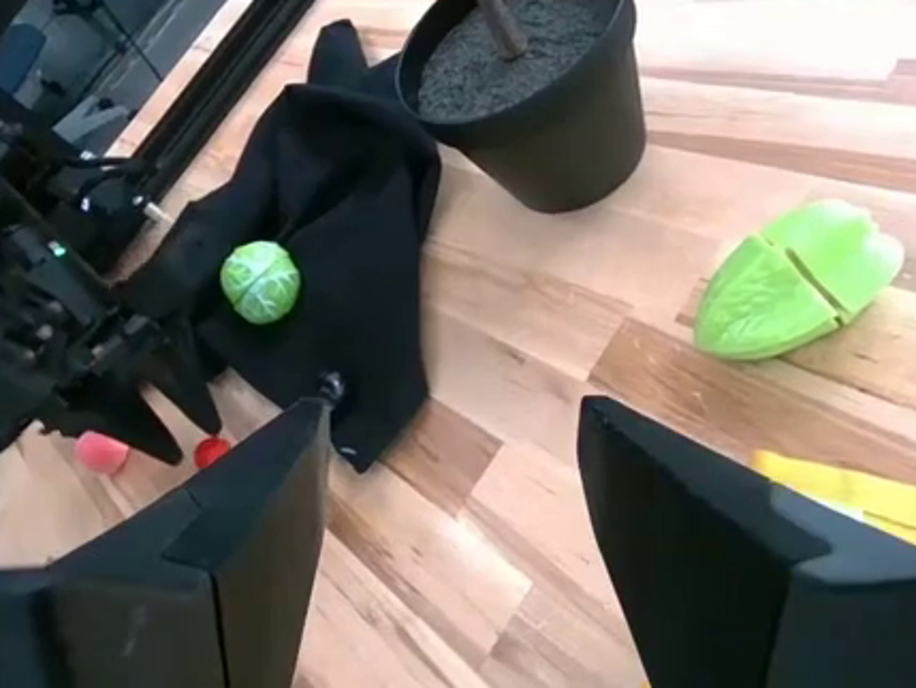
### How wide do my fingers need to spread to hold the lime-green ball, in cm?
About 5.0 centimetres

